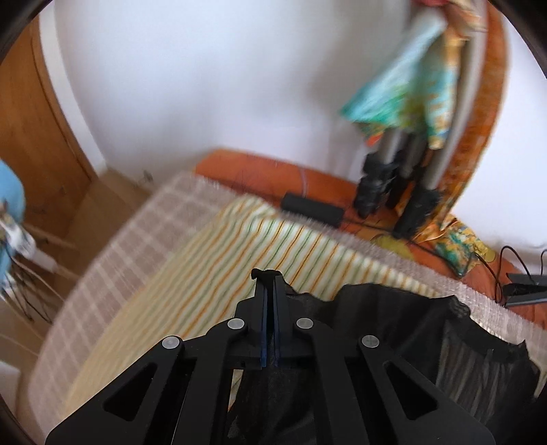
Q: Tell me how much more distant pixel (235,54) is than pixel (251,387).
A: 0.074 metres
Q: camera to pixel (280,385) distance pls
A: 0.109 metres
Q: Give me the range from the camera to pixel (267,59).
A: 0.174 metres
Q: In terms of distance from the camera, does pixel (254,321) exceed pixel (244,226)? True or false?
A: False
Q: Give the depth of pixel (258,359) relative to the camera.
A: 0.065 metres
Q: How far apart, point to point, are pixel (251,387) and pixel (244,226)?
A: 0.141 metres
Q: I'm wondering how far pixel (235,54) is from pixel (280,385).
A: 0.320 metres
